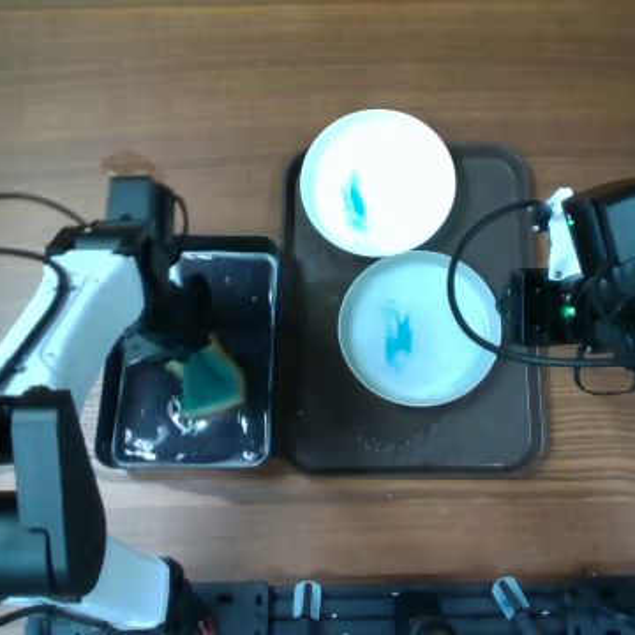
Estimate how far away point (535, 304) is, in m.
0.683
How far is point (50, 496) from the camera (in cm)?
44.5
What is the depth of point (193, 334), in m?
0.797
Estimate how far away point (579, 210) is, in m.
0.589
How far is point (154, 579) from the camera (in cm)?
66.5
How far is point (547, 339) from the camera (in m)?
0.689
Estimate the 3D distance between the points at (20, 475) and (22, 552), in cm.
4.5
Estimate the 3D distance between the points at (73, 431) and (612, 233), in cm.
37.5
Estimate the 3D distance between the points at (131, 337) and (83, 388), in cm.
28.0
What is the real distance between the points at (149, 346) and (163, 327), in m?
0.054
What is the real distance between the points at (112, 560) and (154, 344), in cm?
25.9
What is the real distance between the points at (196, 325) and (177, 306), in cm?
5.0
